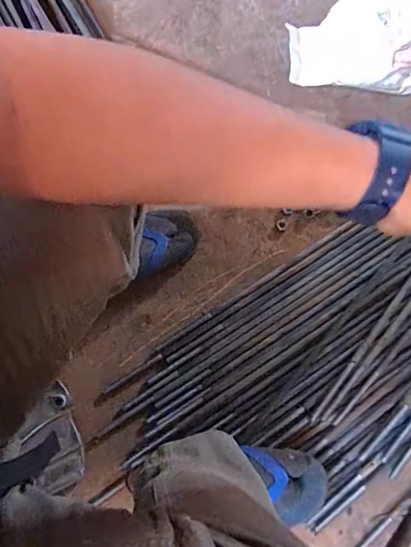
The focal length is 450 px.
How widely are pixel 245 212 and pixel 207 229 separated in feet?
0.234

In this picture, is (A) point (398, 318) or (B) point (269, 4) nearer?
(A) point (398, 318)

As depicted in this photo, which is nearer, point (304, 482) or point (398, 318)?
point (304, 482)

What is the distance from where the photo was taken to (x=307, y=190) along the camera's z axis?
254mm

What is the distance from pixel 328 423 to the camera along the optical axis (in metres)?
0.666

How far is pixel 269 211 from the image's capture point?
0.771 m

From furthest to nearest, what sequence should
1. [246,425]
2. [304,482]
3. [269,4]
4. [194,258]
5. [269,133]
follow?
1. [269,4]
2. [194,258]
3. [246,425]
4. [304,482]
5. [269,133]

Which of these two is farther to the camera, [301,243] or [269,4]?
[269,4]

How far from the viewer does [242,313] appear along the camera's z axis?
0.721m

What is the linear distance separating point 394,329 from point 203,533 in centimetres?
54.1

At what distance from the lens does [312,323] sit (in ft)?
2.334

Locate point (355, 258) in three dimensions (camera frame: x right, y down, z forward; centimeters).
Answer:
(25.0, -2.3, 74.4)

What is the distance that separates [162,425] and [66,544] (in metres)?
0.384

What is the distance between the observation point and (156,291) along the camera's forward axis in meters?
0.741

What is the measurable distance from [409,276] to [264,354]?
26.8cm

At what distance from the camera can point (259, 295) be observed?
2.391 ft

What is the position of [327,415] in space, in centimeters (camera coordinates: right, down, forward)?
(18.3, 21.6, 66.7)

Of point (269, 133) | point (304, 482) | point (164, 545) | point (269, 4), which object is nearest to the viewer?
point (269, 133)

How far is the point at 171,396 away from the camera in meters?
0.686

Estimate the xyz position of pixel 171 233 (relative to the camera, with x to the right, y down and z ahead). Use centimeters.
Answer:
(-5.3, -6.1, 72.9)

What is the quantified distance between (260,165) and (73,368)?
21.86 inches

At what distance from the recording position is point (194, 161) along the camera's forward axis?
248mm

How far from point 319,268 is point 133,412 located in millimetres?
374
